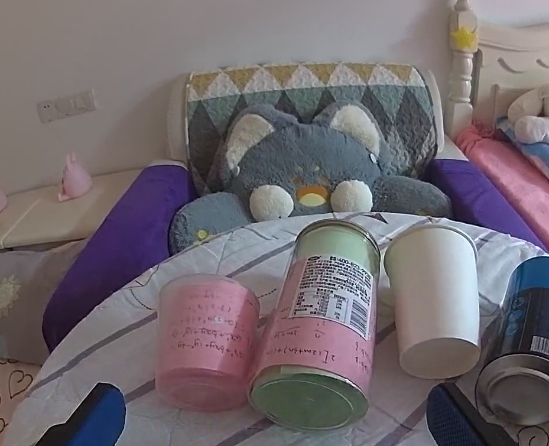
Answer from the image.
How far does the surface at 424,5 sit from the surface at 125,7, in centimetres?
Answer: Approx. 89.7 cm.
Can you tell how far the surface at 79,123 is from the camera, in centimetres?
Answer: Approx. 113.3 cm.
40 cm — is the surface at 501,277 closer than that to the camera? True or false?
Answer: True.
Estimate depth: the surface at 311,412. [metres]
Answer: Approx. 0.173 m.
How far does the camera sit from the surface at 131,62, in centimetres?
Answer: Approx. 103.1 cm.
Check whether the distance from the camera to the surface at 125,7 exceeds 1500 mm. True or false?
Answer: False.
